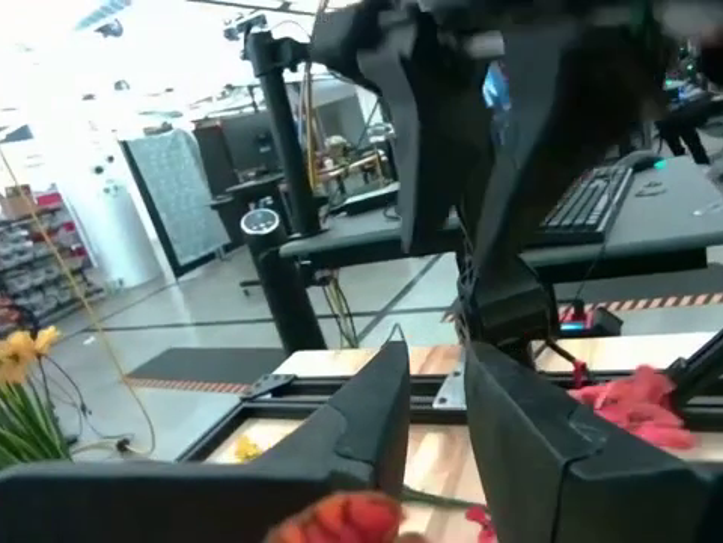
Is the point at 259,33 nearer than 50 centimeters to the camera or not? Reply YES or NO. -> NO.
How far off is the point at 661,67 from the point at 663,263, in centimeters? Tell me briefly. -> The point at 663,263 and the point at 661,67 are 67.0 centimeters apart.
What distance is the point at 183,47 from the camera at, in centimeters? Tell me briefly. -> The point at 183,47 is at a depth of 465.3 centimeters.
